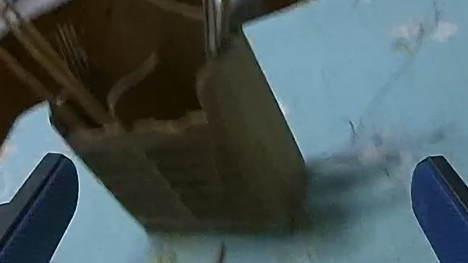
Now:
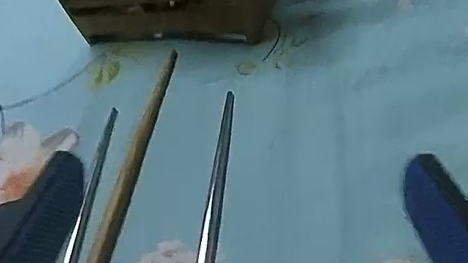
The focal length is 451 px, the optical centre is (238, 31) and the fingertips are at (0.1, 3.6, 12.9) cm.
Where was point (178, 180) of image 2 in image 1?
out of view
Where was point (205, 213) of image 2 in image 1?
out of view
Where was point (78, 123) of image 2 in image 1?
out of view
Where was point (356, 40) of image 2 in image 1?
[374, 230]
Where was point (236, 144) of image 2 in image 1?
out of view
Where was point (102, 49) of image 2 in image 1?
[158, 237]
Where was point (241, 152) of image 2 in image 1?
out of view
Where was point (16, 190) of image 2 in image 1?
out of view
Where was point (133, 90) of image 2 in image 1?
out of view
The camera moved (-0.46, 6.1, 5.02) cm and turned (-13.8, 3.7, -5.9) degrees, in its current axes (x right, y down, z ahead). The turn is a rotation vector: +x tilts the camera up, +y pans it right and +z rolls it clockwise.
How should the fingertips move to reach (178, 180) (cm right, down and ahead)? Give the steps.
Match in image 1: out of view, so can't triangulate
Estimated depth ≈ 19.4 cm
Right of the camera ≈ -2.7 cm
Down from the camera ≈ 6.7 cm
From the fingertips = (right, down, depth) − fingertips = (-2.7, 6.7, 19.4) − (0.1, 3.6, 12.9) = (-2.8, 3.1, 6.5) cm
Would the fingertips close on that exact spot? no
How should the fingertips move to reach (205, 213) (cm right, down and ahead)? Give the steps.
Match in image 1: out of view, so can't triangulate
Estimated depth ≈ 17.7 cm
Right of the camera ≈ -1.4 cm
Down from the camera ≈ 7.6 cm
From the fingertips = (right, down, depth) − fingertips = (-1.4, 7.6, 17.7) − (0.1, 3.6, 12.9) = (-1.5, 4.0, 4.8) cm
Would the fingertips close on that exact spot? no
